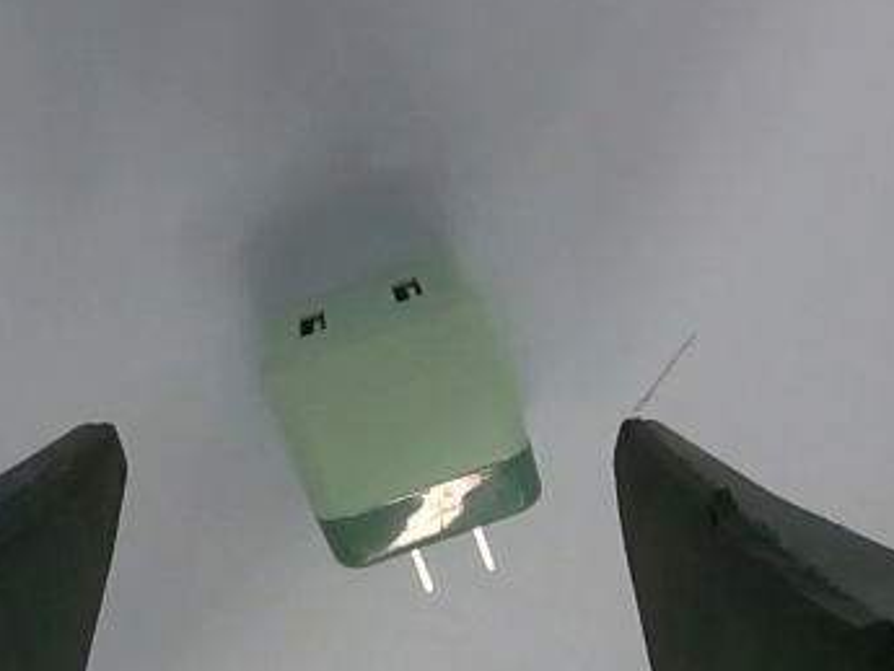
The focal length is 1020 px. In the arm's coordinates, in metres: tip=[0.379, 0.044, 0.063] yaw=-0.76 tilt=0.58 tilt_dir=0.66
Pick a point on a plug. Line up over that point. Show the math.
Plug: pixel (395, 397)
Spot straight below the gripper: (349, 371)
Offset right in the image ≈ 0.008 m
Offset up in the image ≈ -0.004 m
Image right, in the arm's axes = (cos(yaw), sin(yaw)) = (cos(-0.76), sin(-0.76)) = (0.725, -0.689)
Image up, in the arm's axes = (-sin(yaw), cos(yaw)) = (0.689, 0.725)
Move = offset right × image right + offset up × image up = 0.008 × (0.725, -0.689) + (-0.004) × (0.689, 0.725) = (0.003, -0.008) m
Goal = tip + move = (0.379, 0.044) + (0.003, -0.008) = (0.382, 0.036) m
Distance to move = √(0.003² + (-0.008)²) = 0.009 m
Lined up before moving (within 0.02 m)? 0.009 < 0.02, so yes
